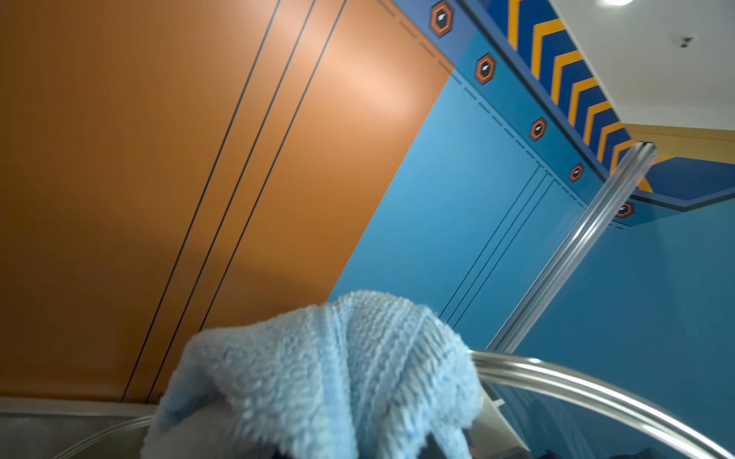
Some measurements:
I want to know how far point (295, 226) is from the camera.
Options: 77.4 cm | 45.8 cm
45.8 cm
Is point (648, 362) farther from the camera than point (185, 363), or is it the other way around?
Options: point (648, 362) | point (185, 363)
point (648, 362)
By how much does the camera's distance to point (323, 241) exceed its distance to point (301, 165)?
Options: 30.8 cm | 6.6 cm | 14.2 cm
6.6 cm
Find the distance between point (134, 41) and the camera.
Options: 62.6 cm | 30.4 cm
30.4 cm
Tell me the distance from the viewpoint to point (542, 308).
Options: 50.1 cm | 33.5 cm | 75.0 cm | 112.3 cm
75.0 cm
